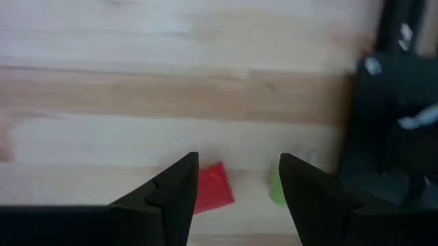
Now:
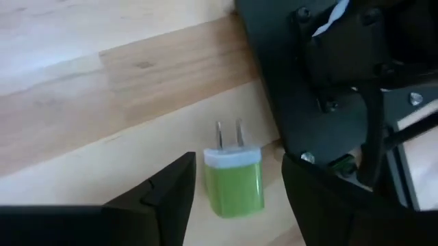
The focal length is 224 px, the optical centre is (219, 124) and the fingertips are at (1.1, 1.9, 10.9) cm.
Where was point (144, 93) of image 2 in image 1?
[262, 104]
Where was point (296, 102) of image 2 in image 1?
[360, 159]
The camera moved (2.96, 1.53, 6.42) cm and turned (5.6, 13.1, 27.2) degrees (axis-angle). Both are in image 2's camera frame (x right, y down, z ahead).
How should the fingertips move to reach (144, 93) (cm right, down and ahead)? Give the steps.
Match in image 1: (262, 104)
Lens distortion: small
With the camera's turn undone = (262, 104) rotated by (-5.6, -13.1, -27.2) degrees = (203, 120)
Shift in x = 203 - 144 = 59 px
Pixels from centre = 203 - 219 = -16 px
Depth = (focal length * move right - pixels from centre * move ahead) / shift = (224 * 2.96 - (-16) * 6.42) / 59 = (663.04 - (-102.72)) / 59 = 765.76 / 59 = 13.0 cm
Right of the camera = (x - centre x) * depth / focal length = (144 - 219) * 13.0 / 224 = -4.4 cm
Down from the camera = (y - centre y) * depth / focal length = (93 - 124) * 13.0 / 224 = -1.8 cm
Offset = (right, down, depth) - fingertips = (-4.4, -1.8, 13.0) - (1.1, 1.9, 10.9) = (-5.5, -3.7, 2.1) cm
Between the fingers? no
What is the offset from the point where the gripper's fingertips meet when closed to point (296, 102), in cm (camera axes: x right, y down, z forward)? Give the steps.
Match in image 1: (360, 159)
Lens distortion: small
With the camera's turn undone = (360, 159) rotated by (-5.6, -13.1, -27.2) degrees = (304, 125)
Shift in y = 125 - 102 = 23 px
Pixels from centre = 125 - 124 = 1 px
Depth = (focal length * move down - pixels from centre * move ahead) / shift = (224 * 1.53 - 1 * 6.42) / 23 = (342.72 - 6.42) / 23 = 336.3 / 23 = 14.6 cm
Right of the camera = (x - centre x) * depth / focal length = (296 - 219) * 14.6 / 224 = 5.0 cm
Down from the camera = (y - centre y) * depth / focal length = (102 - 124) * 14.6 / 224 = -1.4 cm
Offset = (right, down, depth) - fingertips = (5.0, -1.4, 14.6) - (1.1, 1.9, 10.9) = (3.9, -3.3, 3.7) cm
Between the fingers? no
